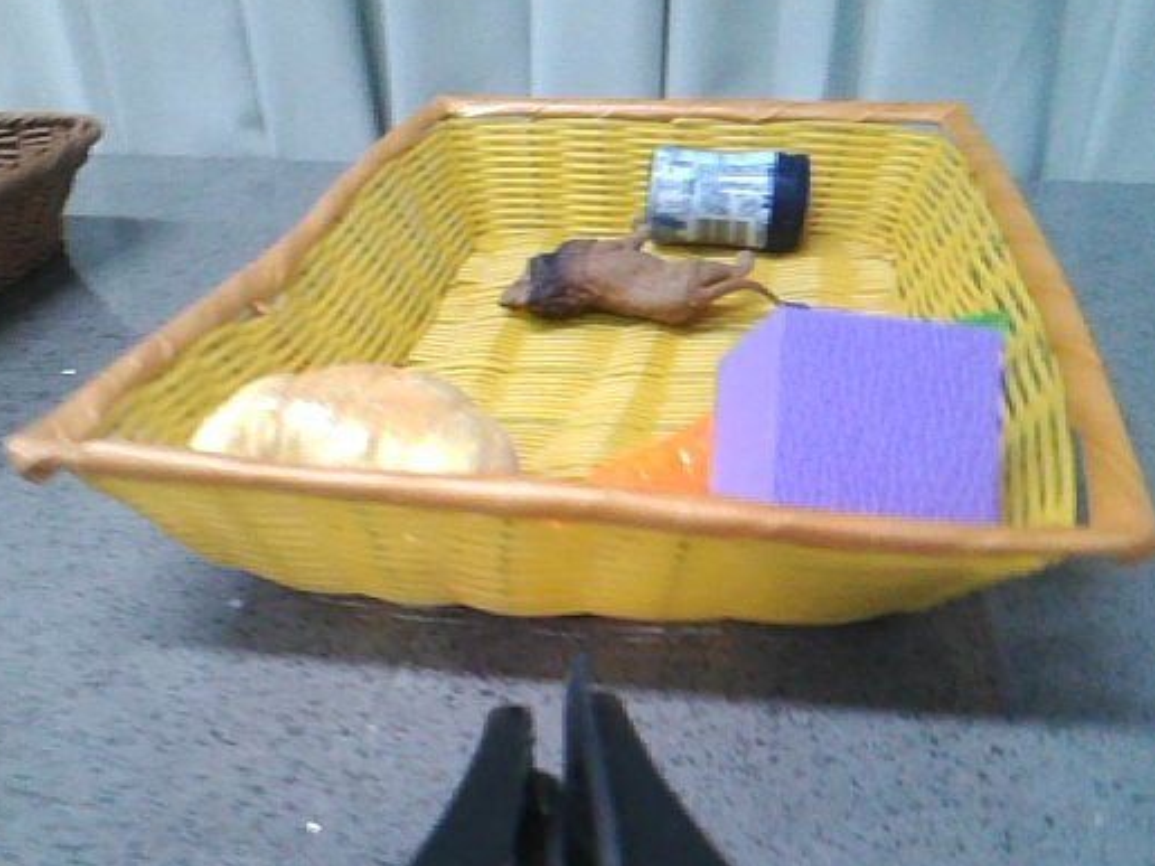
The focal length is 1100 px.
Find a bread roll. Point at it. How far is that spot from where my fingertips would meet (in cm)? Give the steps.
Where the fingertips would meet: pixel (565, 786), depth ≈ 11.7 cm
Bread roll: pixel (354, 421), depth ≈ 32.6 cm
Ahead = object depth - fingertip depth = 32.6 - 11.7 = 20.9 cm
Right of the fingertips ≈ -5.7 cm
Down from the fingertips ≈ -5.0 cm
Straight-line distance = √(ahead² + right² + down²) = √(20.9² + (-5.7)² + (-5.0)²) = 22.2 cm
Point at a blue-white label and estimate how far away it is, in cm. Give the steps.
Location: (728, 198)
Edges: (651, 192), (773, 201)
Span in the image = √((773 - 651)² + (201 - 192)²) = 122 px
Physical span ≈ 6.0 cm
Depth = focal length × physical span / span in the image = 1100 × 6.0 / 122 = 54.1 cm
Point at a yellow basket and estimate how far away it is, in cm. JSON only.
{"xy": [567, 544], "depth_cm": 28.0}
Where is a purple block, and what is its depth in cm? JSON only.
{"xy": [862, 410], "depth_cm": 28.4}
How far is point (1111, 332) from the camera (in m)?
0.50
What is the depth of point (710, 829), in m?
0.27
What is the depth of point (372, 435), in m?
0.32
